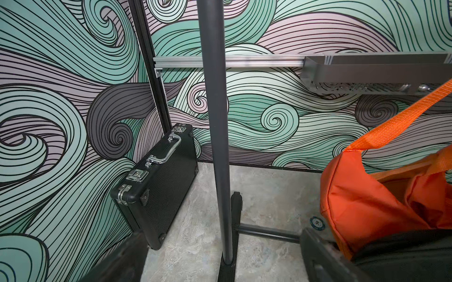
(1) Say how far the tool tip is from the black case at pixel (x=159, y=175). (in millimeters) No need to be exact.
Solution: Distance from the fingertips to the black case at pixel (x=159, y=175): 318 millimetres.
